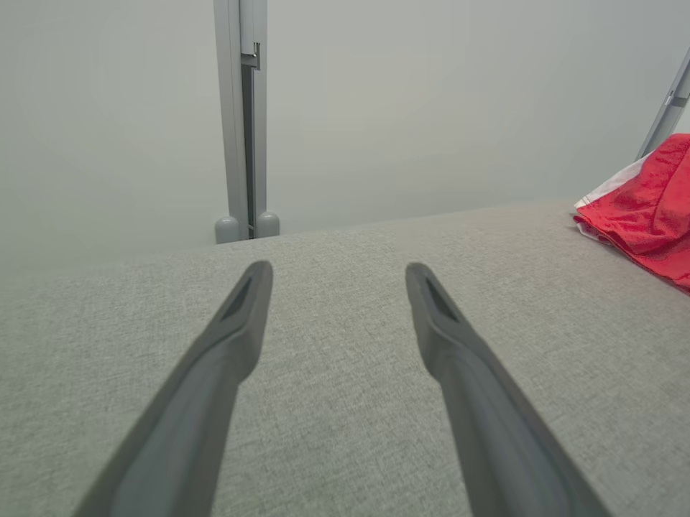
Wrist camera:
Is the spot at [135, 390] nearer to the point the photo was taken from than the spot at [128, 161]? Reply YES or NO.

YES

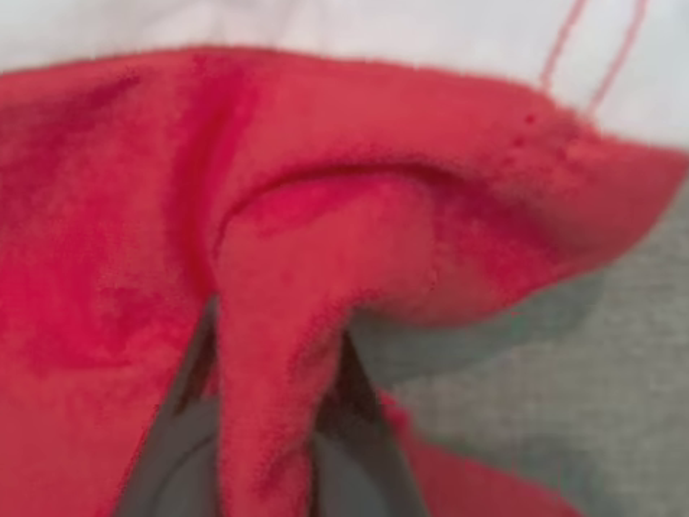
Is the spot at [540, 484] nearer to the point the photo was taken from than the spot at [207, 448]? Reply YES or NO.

NO

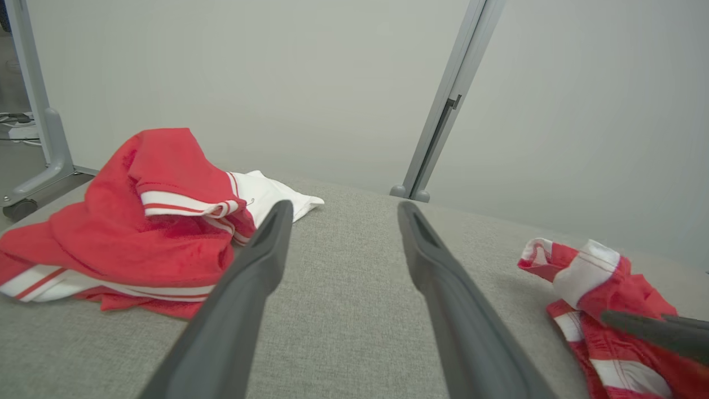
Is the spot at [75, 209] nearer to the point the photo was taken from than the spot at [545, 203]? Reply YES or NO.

YES

